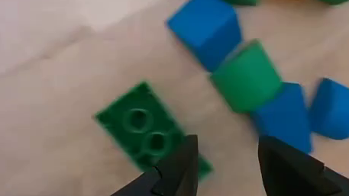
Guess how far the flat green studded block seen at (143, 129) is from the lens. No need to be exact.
132 mm.

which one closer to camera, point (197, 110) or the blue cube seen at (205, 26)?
The blue cube seen at (205, 26).

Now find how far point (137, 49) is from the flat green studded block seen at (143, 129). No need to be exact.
47 mm.

